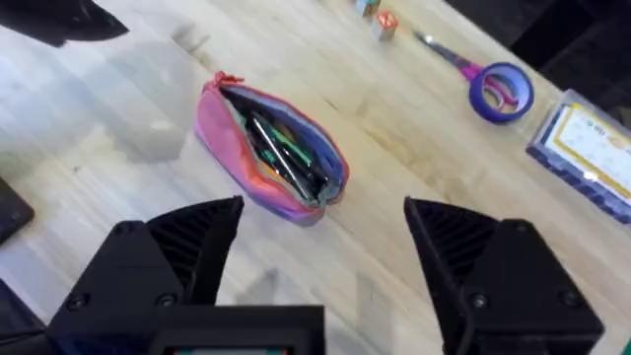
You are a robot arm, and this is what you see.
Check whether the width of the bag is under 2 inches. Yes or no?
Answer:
no
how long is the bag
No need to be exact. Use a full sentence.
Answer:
The actual length of the bag is close to 8 inches.
